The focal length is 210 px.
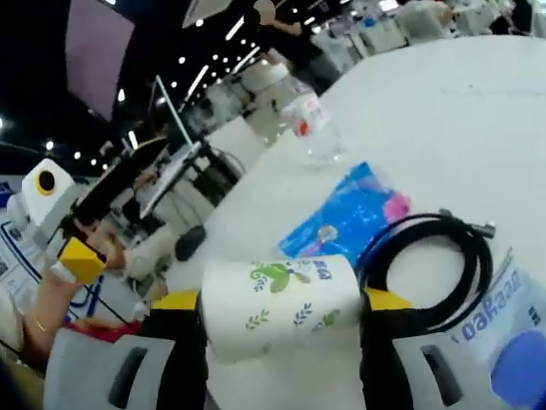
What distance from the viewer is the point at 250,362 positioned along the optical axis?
0.557ft

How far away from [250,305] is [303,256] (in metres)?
0.11

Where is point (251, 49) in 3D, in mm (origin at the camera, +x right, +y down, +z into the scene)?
(-565, -3688, 4025)

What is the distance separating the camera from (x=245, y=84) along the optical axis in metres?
4.38

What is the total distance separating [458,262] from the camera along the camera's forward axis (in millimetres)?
112

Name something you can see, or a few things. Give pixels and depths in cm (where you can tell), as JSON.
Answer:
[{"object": "coiled black cable", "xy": [427, 259]}, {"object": "blue packet", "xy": [347, 219], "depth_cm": 20.1}, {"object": "white table", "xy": [517, 105]}, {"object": "white paper cup", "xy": [275, 309], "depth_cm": 9.2}]

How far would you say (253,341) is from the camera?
8.6 cm

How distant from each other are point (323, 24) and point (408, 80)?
3088 millimetres

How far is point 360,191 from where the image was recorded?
0.21 meters

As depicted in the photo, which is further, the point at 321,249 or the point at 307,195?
the point at 307,195

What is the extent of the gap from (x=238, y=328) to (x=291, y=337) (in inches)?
1.04

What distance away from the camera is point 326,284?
0.10 metres

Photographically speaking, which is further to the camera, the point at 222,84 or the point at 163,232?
the point at 222,84

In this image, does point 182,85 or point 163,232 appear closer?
point 163,232

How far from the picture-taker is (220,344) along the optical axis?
0.274 ft

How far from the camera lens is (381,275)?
0.501 ft

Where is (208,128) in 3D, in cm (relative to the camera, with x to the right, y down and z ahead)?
(-158.3, -184.8, 472.5)

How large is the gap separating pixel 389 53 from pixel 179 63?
4.52 meters
